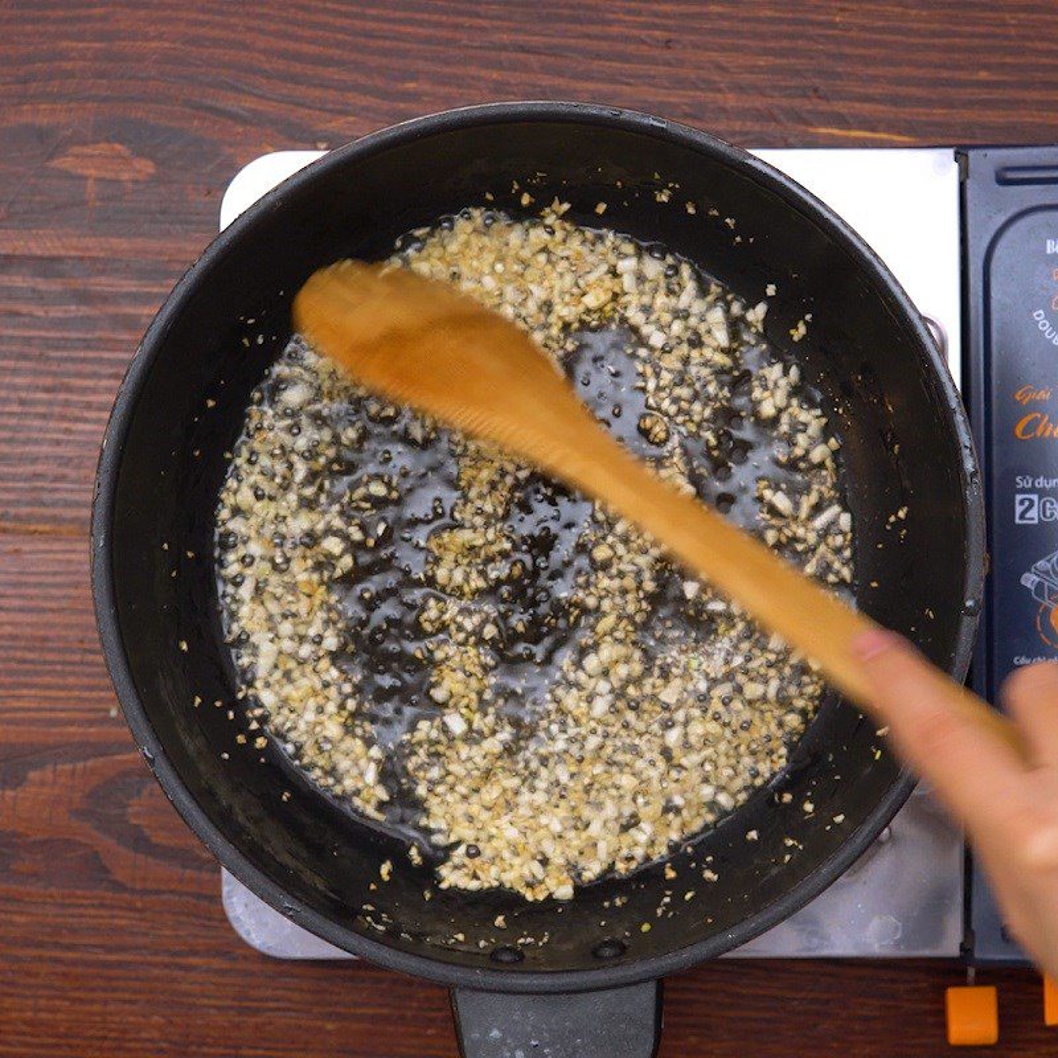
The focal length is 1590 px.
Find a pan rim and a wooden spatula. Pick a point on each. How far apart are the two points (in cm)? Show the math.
Pan rim: pixel (118, 451), depth ≈ 47.5 cm
Wooden spatula: pixel (569, 446), depth ≈ 51.8 cm
Gap in the image plane ≈ 13.6 cm
Depth gap = 51.8 − 47.5 = 4.3 cm
Straight-line distance = √(gap in the image plane² + depth gap²) = √(13.6² + 4.3²) = 14.3 cm
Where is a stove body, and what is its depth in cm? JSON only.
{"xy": [955, 300], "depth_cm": 52.7}
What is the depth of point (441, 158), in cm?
52.1
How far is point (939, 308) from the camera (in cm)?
52.7
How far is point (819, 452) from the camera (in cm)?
55.6
